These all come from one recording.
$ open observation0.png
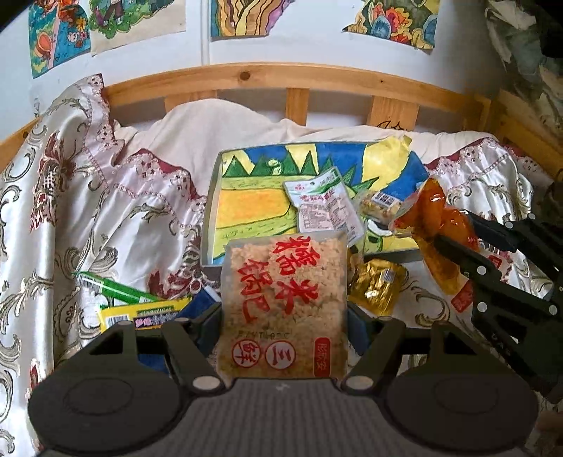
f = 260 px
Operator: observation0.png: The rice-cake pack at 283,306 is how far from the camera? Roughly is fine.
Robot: Around 14 cm
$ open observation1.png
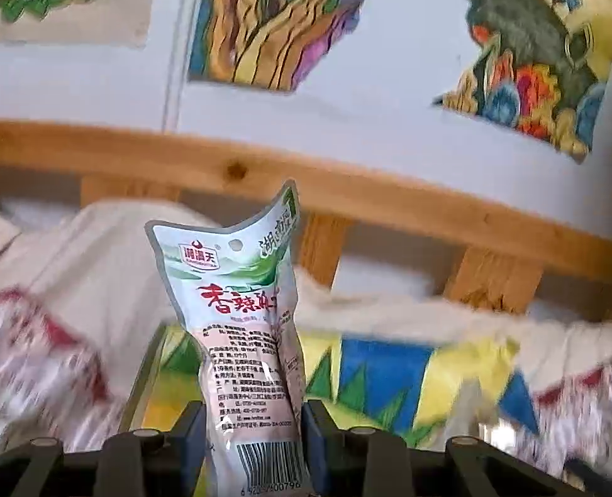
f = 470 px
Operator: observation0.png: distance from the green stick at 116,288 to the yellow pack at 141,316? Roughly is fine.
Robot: Around 5 cm
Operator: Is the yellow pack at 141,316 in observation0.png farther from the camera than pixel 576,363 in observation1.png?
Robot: No
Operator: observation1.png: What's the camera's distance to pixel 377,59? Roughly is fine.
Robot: Around 52 cm
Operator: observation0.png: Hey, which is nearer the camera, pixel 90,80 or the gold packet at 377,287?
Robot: The gold packet at 377,287
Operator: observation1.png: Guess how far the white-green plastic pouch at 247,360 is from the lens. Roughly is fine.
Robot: Around 15 cm
